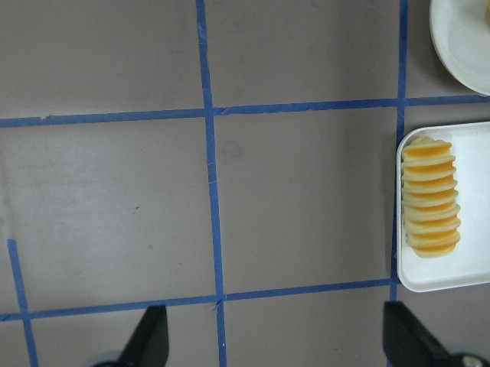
1. How much approach distance remains between the fingertips and the plate seen at (465,267)? A rough figure will do. Answer in a sentence.
Moving straight along its axis, the tool tip reaches the level of the plate seen at (465,267) after 33 centimetres.
2. What's the lateral misalignment of the plate seen at (465,267) relative to the jaws? A rough figure will do. Answer in a sentence.
The lateral move that lines the hand up with the plate seen at (465,267) is 29 centimetres to the right.
